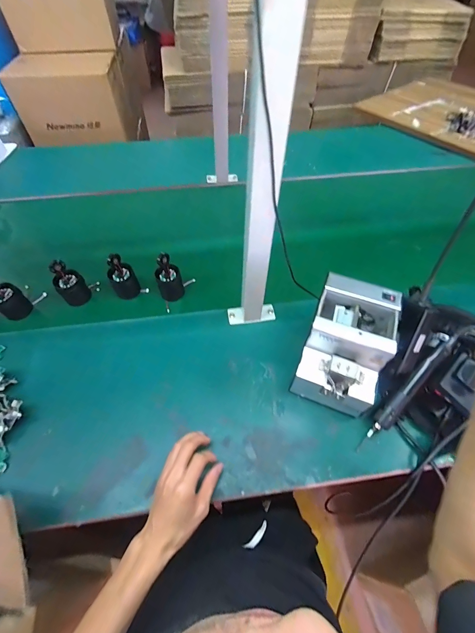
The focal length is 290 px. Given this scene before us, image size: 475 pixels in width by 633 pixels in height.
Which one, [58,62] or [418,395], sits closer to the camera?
[418,395]

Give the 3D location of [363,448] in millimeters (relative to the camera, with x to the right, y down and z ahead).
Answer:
(204, 213, 488)

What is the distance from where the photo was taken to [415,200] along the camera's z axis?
1.026 metres

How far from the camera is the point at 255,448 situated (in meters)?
0.490

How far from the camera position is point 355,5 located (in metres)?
1.130

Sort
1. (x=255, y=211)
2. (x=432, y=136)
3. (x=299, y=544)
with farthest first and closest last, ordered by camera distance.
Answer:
1. (x=432, y=136)
2. (x=299, y=544)
3. (x=255, y=211)

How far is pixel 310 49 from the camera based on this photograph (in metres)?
1.232

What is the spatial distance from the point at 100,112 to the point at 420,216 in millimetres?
1466

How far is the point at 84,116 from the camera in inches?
53.49

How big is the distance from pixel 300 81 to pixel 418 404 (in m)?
1.497

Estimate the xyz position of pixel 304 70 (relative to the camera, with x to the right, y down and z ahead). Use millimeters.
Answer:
(306, -1128, 1299)

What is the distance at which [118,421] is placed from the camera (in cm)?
52.4

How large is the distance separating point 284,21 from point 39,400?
0.643m

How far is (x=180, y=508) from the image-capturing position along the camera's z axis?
1.261 feet

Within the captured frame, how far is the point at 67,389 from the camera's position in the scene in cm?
55.0

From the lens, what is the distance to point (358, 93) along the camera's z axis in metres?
1.412

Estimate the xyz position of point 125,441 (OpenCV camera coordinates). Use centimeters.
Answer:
(-19.2, 21.4, 50.9)

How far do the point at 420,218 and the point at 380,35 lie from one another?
899mm

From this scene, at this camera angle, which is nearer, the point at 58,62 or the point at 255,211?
the point at 255,211

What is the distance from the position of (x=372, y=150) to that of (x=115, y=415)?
3.981ft

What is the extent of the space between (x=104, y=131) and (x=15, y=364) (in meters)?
1.314

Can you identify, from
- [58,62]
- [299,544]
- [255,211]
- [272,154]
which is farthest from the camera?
[58,62]

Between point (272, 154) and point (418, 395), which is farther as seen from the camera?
point (418, 395)
